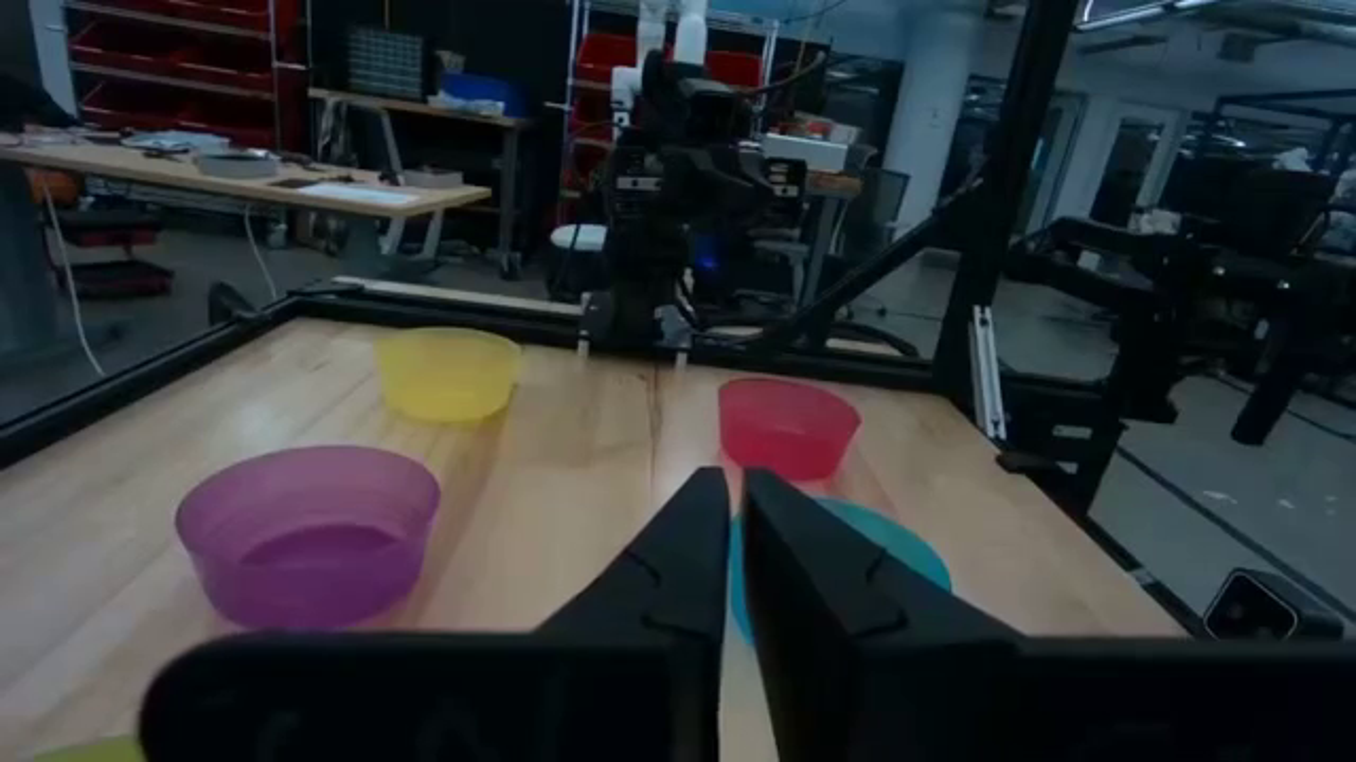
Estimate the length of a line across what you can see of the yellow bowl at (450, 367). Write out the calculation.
Actual size: about 10.7 cm
Edges: (382, 375), (515, 375)
Size in pixels = 515 - 382 = 133 px
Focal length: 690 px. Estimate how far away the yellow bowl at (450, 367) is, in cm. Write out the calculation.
Distance from the camera = focal length * actual size / size in pixels = 690 * 10.7 / 133 = 55.5 cm
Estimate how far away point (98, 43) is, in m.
3.74
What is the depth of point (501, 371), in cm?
59.1
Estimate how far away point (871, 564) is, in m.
0.07
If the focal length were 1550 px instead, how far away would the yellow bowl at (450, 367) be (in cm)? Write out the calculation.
Distance from the camera = focal length * actual size / size in pixels = 1550 * 10.7 / 133 = 124.7 cm
